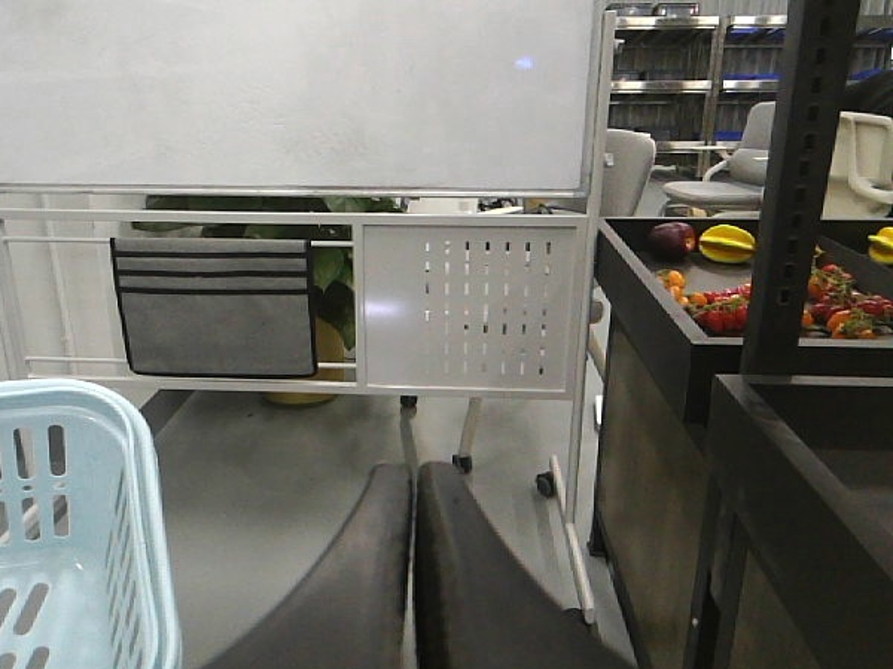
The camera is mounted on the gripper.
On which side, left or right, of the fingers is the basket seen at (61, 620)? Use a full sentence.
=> Horizontally, the basket seen at (61, 620) is offset from the gripper to the left.
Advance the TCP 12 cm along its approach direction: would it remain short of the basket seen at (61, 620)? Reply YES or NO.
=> YES
